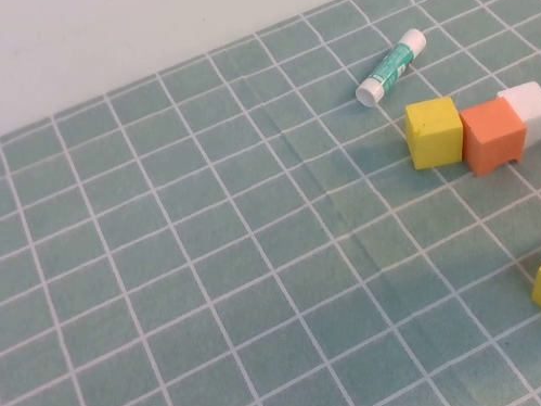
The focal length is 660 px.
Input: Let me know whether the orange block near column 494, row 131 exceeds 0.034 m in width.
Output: yes
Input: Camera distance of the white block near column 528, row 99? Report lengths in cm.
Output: 48.1 cm
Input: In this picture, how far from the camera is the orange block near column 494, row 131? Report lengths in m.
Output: 0.456 m
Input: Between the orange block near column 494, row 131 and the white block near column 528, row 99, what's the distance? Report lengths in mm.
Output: 48 mm
